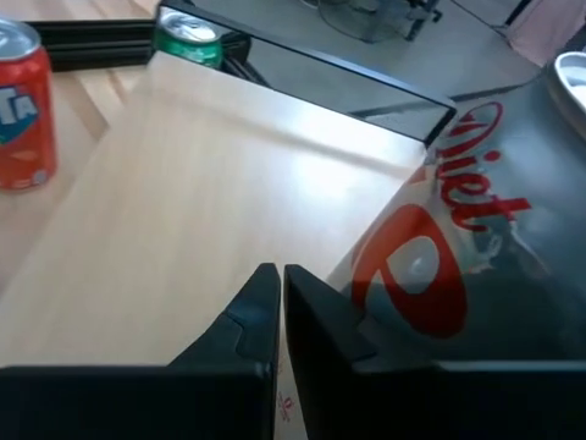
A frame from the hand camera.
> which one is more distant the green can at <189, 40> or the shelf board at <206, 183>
the green can
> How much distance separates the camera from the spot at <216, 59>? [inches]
14 inches
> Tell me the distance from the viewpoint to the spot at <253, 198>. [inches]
8 inches
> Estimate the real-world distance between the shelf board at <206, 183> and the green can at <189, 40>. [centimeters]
19 centimeters
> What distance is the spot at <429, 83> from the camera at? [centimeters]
291 centimeters
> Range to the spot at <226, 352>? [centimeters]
6 centimeters
